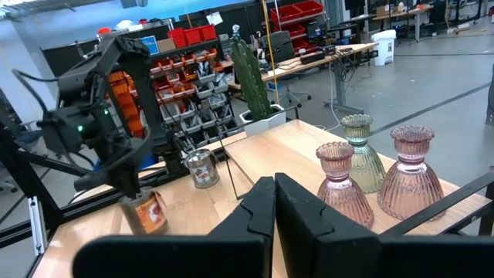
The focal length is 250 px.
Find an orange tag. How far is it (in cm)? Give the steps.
Location: (150, 209)
Endpoints: (140, 218), (161, 208)
Span in the image = √((161 - 140)² + (218 - 208)²) = 23 px
Physical span ≈ 4.8 cm
Depth = focal length · physical span / span in the image = 250 · 4.8 / 23 = 52.2 cm
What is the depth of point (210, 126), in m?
2.370
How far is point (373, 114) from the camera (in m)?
2.828
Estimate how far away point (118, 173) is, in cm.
49.6
